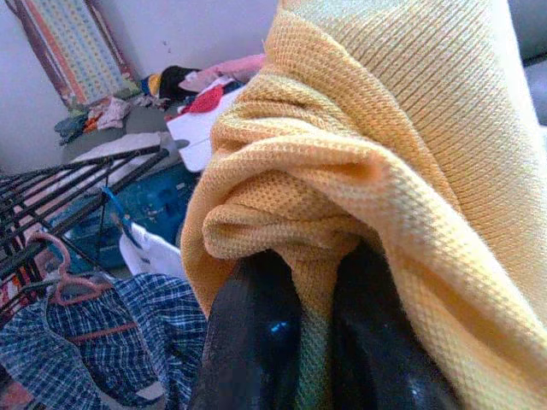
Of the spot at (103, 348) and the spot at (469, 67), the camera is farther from the spot at (103, 348).
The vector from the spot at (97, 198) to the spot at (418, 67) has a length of 64.5 cm.
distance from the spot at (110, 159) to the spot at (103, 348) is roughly 48.7 cm
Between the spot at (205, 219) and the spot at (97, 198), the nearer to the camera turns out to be the spot at (205, 219).
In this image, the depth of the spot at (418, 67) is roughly 7.0 cm.
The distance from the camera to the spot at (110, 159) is 87.5 cm.
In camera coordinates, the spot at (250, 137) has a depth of 6.6 cm.
